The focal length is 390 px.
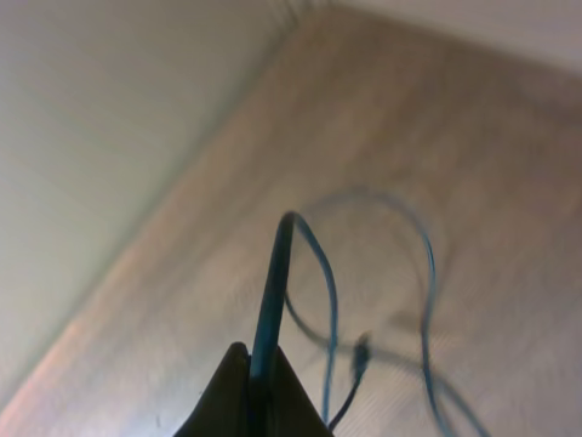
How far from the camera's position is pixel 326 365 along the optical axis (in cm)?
37.4

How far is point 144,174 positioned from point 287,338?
11.46 inches

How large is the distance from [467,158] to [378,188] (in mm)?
85

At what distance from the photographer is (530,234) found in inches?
13.38

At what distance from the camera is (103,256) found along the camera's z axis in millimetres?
541

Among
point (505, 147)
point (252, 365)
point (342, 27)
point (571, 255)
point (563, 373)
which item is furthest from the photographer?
point (342, 27)

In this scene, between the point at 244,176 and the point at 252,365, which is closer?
the point at 252,365

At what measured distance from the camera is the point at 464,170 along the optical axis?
1.245 ft

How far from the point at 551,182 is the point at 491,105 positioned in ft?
0.304

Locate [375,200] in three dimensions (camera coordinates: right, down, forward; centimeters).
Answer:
(8.4, -1.8, 40.7)

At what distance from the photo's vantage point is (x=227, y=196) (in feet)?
1.617

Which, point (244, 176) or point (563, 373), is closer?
point (563, 373)

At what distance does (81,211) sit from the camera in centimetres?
48.1

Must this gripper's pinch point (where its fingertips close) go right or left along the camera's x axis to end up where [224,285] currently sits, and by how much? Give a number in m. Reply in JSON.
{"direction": "left", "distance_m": 0.069}

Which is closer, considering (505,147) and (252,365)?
(252,365)

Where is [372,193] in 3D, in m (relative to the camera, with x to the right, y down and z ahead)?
(0.082, -0.025, 0.410)

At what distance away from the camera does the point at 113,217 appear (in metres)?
0.519

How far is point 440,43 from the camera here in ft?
1.425

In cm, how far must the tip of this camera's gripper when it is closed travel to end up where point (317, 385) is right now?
30.4

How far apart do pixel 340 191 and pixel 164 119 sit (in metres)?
0.245

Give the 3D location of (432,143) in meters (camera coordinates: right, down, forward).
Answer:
(0.138, -0.074, 0.401)

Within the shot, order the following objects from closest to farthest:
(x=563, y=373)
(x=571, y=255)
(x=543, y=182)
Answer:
(x=563, y=373) → (x=571, y=255) → (x=543, y=182)

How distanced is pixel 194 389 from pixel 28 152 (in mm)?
314

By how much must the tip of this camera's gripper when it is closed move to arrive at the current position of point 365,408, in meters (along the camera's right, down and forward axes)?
(0.073, 0.131, 0.253)

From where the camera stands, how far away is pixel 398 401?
339 mm

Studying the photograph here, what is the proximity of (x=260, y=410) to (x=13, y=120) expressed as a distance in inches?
16.97

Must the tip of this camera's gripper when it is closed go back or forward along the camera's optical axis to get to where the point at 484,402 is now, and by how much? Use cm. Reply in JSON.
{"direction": "forward", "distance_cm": 22.1}
